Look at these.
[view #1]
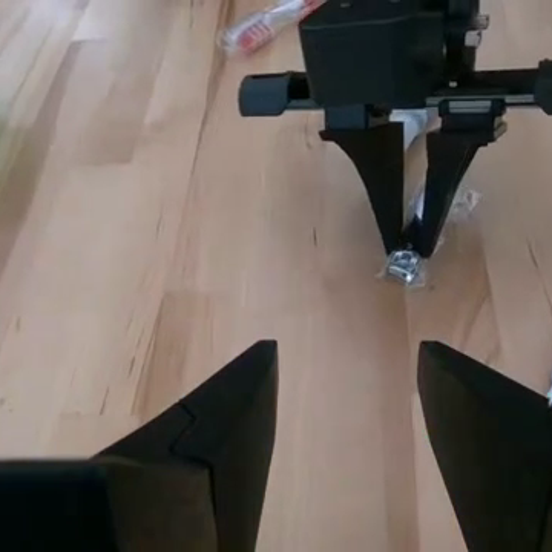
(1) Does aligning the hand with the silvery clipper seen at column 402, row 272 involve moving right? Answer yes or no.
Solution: Yes.
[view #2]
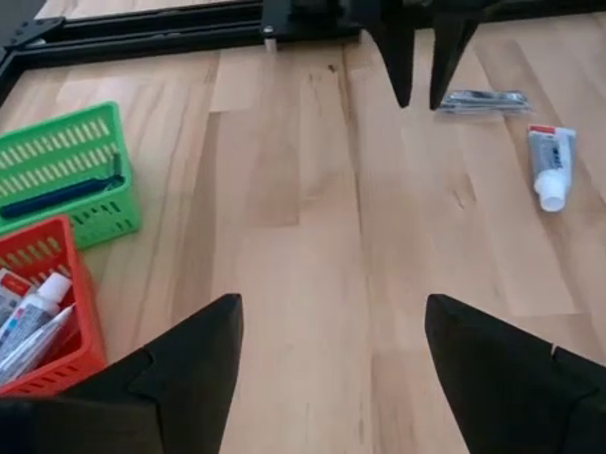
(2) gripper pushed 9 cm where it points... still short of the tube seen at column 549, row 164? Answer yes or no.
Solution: Yes.
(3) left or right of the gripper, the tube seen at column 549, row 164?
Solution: Right.
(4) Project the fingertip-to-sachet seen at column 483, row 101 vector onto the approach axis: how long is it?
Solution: About 31.2 cm.
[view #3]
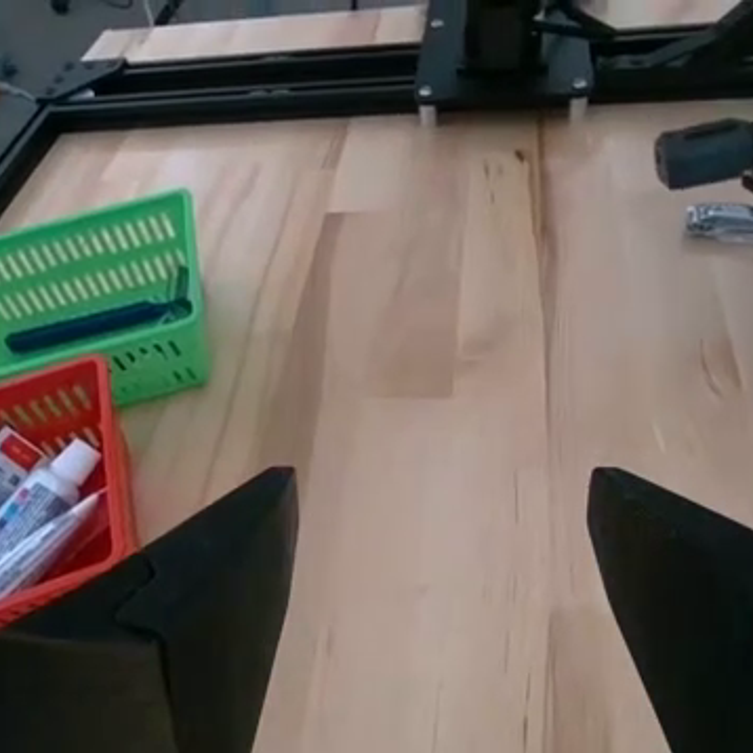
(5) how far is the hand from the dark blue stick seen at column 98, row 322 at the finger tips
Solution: About 34.4 cm.
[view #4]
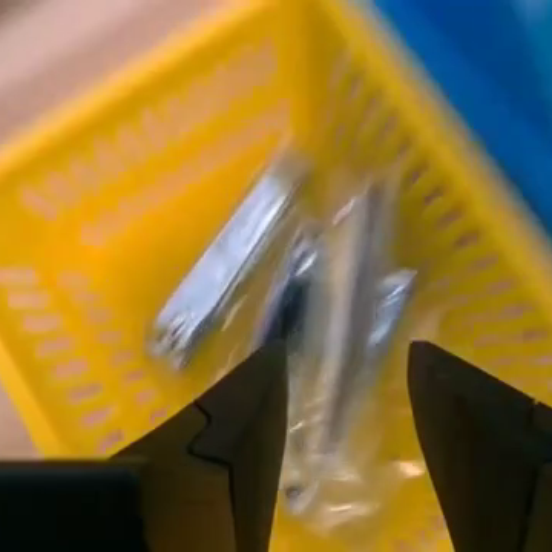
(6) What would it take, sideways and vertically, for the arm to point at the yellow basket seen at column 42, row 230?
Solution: Left: 8.2 cm and up: 2.2 cm.
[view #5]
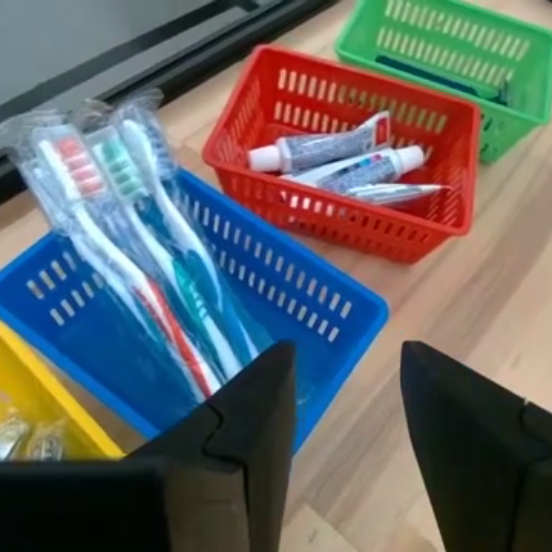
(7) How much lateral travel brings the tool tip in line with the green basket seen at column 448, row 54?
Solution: Right: 10.7 cm.
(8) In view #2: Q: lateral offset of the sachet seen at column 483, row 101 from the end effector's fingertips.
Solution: Right: 15.7 cm.
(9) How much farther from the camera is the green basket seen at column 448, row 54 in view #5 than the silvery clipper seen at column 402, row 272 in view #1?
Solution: 13.7 cm.
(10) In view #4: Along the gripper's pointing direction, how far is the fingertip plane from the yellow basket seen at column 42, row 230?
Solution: About 3.4 cm.
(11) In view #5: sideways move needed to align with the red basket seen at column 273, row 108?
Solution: Left: 3.4 cm.
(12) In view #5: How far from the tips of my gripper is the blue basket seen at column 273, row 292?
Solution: About 17.6 cm.
